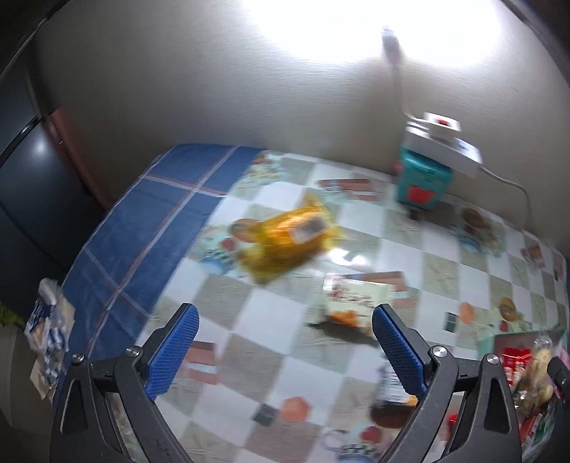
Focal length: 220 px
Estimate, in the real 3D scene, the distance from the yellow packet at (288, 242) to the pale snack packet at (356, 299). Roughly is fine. That's roughly 99 millimeters.
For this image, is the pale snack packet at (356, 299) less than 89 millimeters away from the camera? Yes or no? no
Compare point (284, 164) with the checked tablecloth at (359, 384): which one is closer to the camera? It's the checked tablecloth at (359, 384).
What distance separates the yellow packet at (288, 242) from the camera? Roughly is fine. 249 millimeters or so.
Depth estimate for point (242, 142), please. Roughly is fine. The camera is 430 millimeters from point (242, 142).
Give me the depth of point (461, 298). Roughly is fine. I'd estimate 216 millimeters.
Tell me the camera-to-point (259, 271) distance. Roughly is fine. Maybe 268 millimeters.
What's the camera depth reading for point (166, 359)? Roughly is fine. Its depth is about 70 millimeters.
